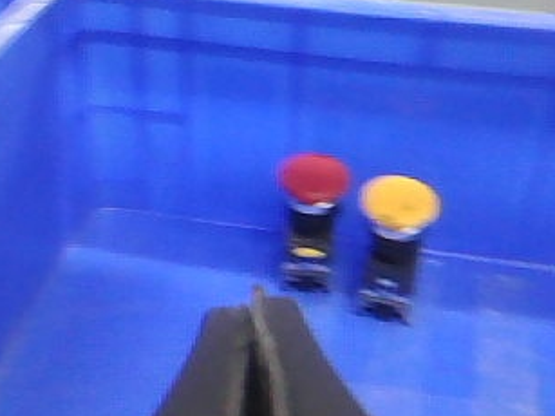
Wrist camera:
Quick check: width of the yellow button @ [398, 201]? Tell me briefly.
The physical width of the yellow button @ [398, 201] comes out to 1.5 inches.
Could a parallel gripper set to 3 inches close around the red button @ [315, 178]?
yes
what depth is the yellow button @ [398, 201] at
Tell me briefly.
The yellow button @ [398, 201] is at a depth of 17.3 inches.
